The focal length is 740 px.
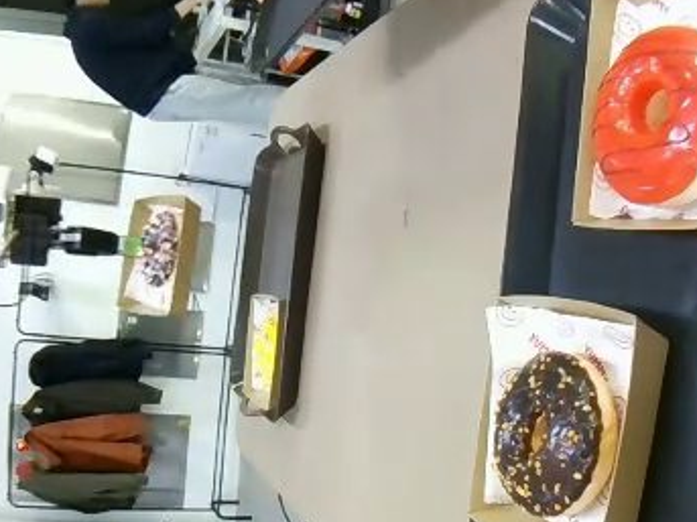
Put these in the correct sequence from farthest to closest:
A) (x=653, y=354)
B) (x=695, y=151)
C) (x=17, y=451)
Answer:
1. (x=17, y=451)
2. (x=653, y=354)
3. (x=695, y=151)

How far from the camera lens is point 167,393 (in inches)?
171.52

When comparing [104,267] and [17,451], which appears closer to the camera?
[17,451]

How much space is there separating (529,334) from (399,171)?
31.4 cm

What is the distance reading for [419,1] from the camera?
0.724 metres

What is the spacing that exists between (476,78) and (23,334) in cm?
406.4

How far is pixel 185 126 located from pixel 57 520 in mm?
2544

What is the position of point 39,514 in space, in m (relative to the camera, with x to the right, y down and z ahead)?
(-1.889, 1.490, 4.009)

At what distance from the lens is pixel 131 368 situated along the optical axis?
4.201 m

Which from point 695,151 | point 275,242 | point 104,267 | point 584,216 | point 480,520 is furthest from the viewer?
point 104,267

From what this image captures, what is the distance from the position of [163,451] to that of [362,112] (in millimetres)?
3913

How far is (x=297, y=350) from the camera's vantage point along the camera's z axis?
92.2 cm

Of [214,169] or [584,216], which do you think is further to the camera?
[214,169]

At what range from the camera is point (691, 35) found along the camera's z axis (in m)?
0.321

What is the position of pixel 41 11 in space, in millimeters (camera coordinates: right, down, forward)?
(-1980, -1663, 4347)

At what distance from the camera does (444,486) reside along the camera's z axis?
558 mm

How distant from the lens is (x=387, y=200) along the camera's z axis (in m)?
0.728

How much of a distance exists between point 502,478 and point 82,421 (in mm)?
3942

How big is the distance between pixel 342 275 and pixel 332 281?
0.098 feet

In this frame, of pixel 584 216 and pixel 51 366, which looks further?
pixel 51 366

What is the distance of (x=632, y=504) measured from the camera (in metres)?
0.346

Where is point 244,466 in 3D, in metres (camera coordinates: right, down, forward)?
(-0.655, 1.271, 4.450)

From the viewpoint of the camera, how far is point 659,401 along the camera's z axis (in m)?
0.347
